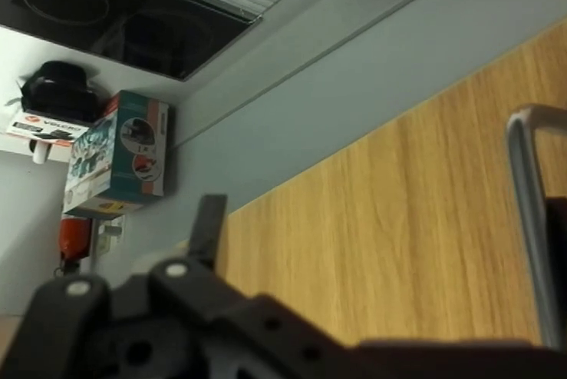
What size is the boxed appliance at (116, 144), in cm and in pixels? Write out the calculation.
True size ≈ 32.0 cm
Edges: (112, 218), (120, 92)
Size in pixels = √((120 − 112)² + (218 − 92)²) = 126 px
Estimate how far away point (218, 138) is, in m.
1.235
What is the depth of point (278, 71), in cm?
108.6
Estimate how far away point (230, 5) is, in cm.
101.8
